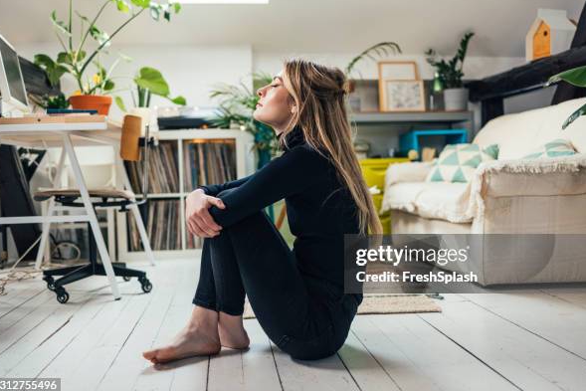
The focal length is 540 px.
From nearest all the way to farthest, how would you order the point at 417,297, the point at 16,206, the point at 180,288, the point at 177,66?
the point at 417,297
the point at 180,288
the point at 16,206
the point at 177,66

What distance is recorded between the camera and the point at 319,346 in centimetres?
139

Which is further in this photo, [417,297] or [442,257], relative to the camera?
[442,257]

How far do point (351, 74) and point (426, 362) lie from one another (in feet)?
10.5

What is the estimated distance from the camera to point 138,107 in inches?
138

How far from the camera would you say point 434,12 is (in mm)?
3981

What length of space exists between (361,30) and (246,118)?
117 cm

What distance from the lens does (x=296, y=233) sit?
56.1 inches

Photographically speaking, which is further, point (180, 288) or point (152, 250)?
point (152, 250)

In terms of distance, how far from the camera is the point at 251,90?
4050 millimetres

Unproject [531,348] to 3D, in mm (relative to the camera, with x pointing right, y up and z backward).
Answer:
(670, -430, -1514)

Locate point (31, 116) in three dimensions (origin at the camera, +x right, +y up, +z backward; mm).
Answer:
(-1076, 323, -2204)

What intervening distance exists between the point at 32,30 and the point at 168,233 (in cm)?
172

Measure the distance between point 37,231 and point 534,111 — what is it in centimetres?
325

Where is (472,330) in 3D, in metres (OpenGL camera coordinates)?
(0.57, -0.43, -1.72)

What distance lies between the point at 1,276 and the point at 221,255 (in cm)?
217

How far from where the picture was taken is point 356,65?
4270 mm

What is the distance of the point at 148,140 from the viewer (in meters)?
2.95

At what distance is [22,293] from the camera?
97.1 inches

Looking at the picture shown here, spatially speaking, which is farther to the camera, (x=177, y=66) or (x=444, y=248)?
(x=177, y=66)

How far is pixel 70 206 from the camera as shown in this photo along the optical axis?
2645 mm

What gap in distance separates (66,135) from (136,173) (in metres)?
1.25

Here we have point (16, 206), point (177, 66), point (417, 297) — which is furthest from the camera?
point (177, 66)
